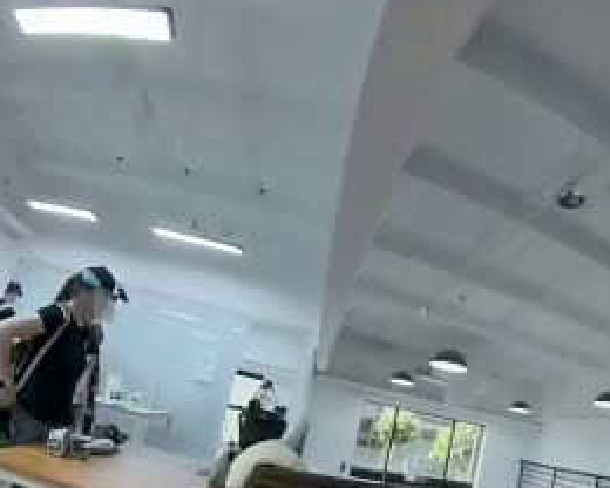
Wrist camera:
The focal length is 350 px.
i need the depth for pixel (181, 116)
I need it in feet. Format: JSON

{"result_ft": 12.9}

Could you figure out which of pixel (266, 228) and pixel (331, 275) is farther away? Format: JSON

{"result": "pixel (266, 228)"}

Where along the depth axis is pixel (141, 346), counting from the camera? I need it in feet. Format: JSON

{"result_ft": 16.0}

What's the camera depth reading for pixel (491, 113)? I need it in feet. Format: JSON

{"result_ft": 8.4}

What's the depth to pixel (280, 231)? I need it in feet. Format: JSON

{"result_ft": 16.8}

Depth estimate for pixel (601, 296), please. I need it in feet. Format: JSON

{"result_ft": 11.5}

